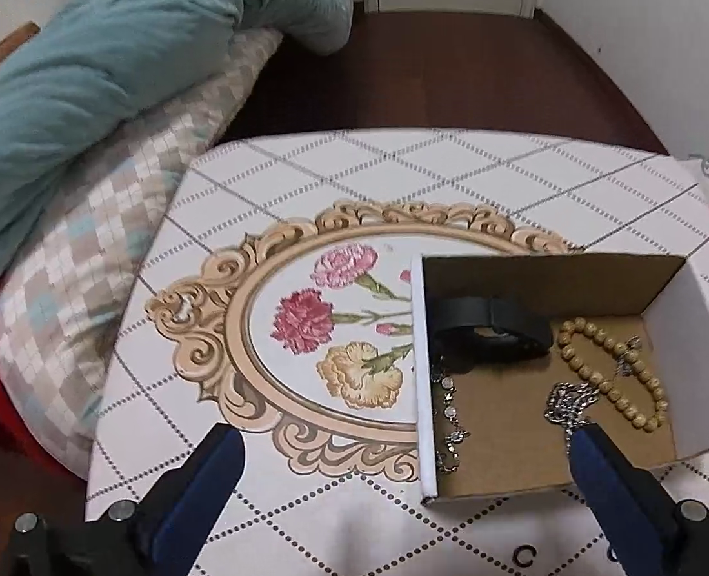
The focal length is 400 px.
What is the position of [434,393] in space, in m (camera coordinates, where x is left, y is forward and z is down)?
(-0.047, 0.225, 0.062)

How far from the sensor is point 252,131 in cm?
116.3

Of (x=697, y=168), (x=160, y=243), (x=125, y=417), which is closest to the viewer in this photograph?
(x=125, y=417)

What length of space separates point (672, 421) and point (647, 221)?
188mm

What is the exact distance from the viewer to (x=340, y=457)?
213mm

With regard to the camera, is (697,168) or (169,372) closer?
(169,372)

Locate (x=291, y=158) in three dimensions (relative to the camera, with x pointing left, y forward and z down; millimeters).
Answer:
(62, 365, -125)

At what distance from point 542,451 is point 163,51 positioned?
52.6 cm

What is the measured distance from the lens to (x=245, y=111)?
4.068 ft

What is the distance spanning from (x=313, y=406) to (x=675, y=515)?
0.20 meters

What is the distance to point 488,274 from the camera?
203mm

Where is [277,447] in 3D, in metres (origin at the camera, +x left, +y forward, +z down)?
(0.048, 0.220, 0.094)

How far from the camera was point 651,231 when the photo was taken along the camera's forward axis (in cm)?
27.5

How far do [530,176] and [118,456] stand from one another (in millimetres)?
402

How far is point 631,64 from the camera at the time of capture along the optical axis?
0.95 metres

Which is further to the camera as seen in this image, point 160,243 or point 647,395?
point 160,243

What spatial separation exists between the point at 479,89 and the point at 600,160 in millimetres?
1053

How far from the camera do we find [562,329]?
9.03 inches

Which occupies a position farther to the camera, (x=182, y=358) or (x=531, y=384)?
(x=182, y=358)

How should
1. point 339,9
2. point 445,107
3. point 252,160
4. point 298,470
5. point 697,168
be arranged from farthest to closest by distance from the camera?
1. point 445,107
2. point 339,9
3. point 697,168
4. point 252,160
5. point 298,470

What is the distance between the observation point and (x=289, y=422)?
0.23 meters

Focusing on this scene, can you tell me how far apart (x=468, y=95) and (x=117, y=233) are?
1.20 m

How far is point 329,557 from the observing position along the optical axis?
18.1 centimetres
